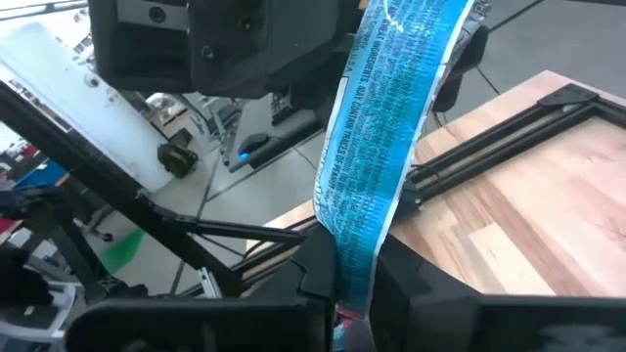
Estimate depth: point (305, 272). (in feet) 0.2
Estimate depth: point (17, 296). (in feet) 5.9
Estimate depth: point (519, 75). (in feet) 6.8
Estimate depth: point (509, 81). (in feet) 6.9
